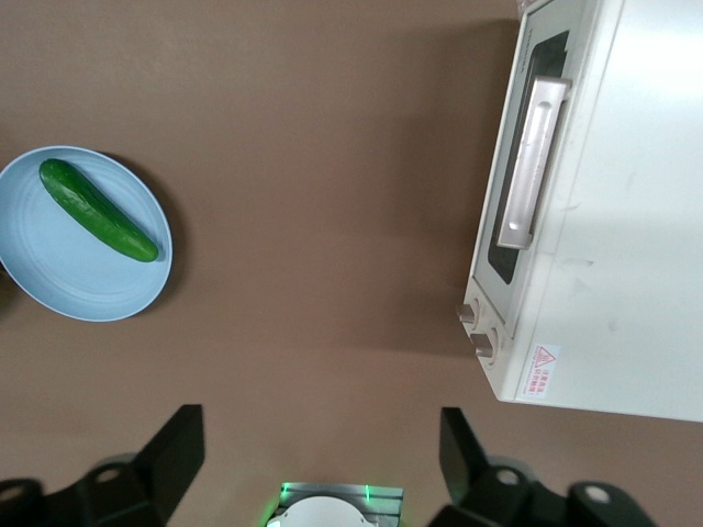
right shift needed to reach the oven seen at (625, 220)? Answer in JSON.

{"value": true}

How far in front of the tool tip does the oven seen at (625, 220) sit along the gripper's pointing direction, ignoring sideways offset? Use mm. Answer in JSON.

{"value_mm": 182}

